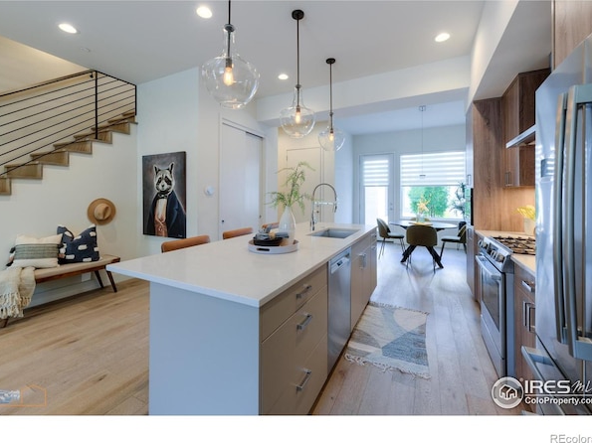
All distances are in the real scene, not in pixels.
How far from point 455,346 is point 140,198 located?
462cm

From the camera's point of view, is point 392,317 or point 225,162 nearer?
point 392,317

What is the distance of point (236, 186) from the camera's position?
14.3 ft

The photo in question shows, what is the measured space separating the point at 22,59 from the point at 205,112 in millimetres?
2579

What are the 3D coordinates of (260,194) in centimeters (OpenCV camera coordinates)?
(-70, -54, 509)

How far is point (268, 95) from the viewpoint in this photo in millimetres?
4631

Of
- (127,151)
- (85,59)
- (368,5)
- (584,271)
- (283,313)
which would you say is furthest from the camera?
(127,151)

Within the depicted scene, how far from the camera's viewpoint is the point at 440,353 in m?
2.19

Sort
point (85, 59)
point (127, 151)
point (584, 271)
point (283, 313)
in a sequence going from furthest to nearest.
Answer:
point (127, 151)
point (85, 59)
point (283, 313)
point (584, 271)

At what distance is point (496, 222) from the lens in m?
2.93

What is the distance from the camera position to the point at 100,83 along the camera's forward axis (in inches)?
170

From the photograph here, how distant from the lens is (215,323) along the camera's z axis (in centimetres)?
111

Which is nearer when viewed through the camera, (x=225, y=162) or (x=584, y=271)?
(x=584, y=271)

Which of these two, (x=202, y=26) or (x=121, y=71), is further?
(x=121, y=71)

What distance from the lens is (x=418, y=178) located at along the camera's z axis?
7.19m

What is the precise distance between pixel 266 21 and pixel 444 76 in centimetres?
233

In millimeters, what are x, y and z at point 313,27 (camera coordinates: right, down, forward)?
(189, -2061, 2756)

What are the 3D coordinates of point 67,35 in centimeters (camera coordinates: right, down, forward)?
(-254, -207, 288)

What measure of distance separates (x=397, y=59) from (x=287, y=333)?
3.63 meters

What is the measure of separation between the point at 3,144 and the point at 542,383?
5481 millimetres

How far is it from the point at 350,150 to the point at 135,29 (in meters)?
5.80

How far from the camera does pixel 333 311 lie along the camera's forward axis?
183 centimetres

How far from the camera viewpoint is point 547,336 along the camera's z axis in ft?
3.24
